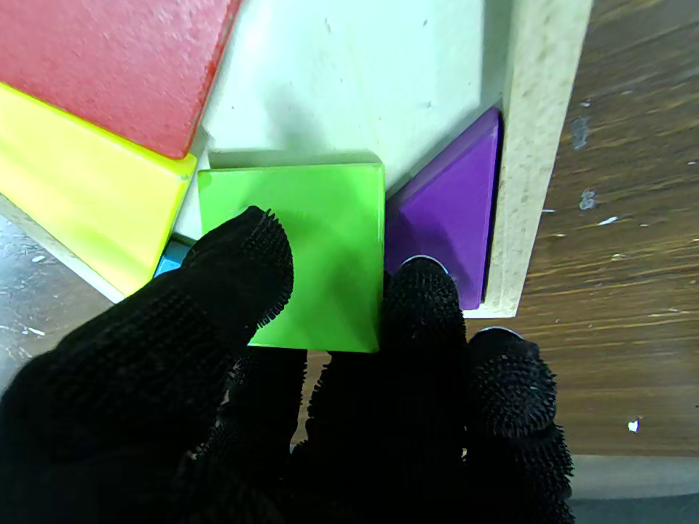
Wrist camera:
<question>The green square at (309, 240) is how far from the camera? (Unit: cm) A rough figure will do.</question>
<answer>11 cm</answer>
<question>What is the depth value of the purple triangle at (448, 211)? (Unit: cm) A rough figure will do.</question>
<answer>10 cm</answer>
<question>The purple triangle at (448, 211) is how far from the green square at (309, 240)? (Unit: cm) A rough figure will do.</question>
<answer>4 cm</answer>
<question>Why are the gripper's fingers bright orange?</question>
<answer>The fingers are not orange; they are black.</answer>
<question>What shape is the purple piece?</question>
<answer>The purple piece is a triangle.</answer>
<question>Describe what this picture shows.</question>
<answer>Black textured fingers hold a green square piece over a pale wooden-edged tray with red, yellow and purple pieces, on a brown wood-grain surface.</answer>
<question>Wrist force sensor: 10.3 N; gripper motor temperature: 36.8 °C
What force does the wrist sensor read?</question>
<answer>10.3 N</answer>
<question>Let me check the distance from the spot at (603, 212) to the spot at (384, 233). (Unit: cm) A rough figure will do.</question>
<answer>6 cm</answer>
